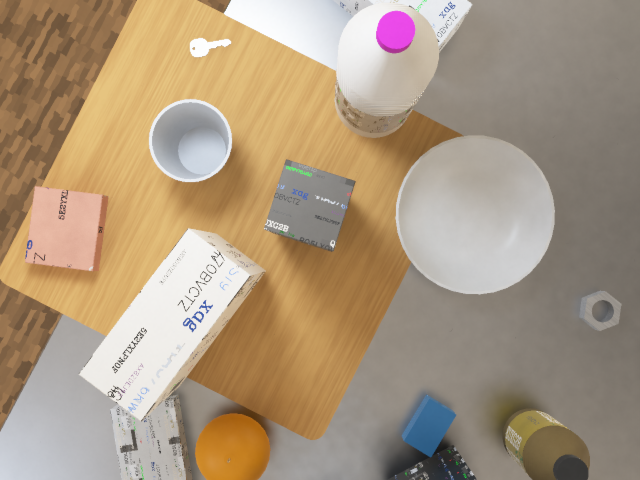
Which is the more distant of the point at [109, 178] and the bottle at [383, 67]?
The point at [109, 178]
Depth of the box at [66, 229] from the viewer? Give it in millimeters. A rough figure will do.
Roughly 973 mm
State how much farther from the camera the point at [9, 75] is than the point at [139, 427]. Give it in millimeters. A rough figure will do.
Roughly 765 mm
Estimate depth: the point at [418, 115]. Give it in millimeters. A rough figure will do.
Roughly 1002 mm
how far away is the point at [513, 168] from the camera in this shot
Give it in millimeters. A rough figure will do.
Roughly 982 mm
